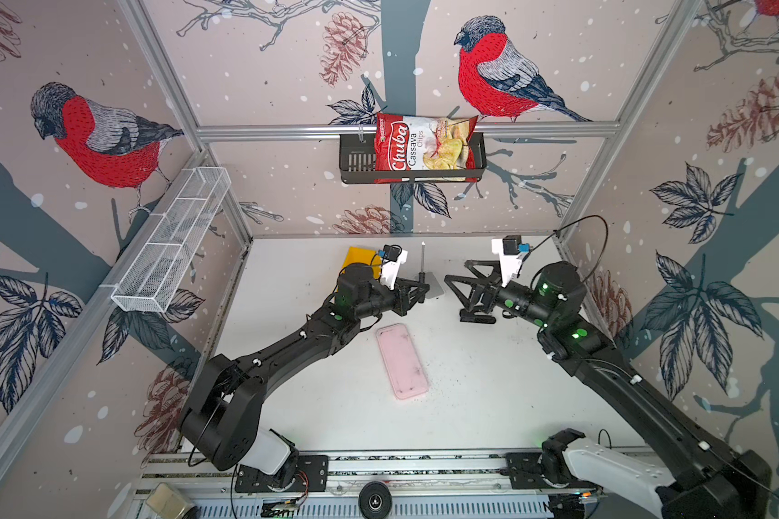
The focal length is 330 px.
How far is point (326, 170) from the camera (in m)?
1.080
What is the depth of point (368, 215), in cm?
121.5
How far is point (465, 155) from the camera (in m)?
0.891
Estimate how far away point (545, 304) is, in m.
0.561
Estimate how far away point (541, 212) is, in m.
1.210
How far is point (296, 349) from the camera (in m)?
0.531
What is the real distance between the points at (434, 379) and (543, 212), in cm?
73.9
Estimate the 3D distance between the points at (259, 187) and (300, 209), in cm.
15.3
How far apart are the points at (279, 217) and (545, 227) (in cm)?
99.8
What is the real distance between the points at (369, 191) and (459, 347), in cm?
58.9
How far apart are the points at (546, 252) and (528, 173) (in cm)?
30.0
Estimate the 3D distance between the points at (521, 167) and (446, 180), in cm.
32.1
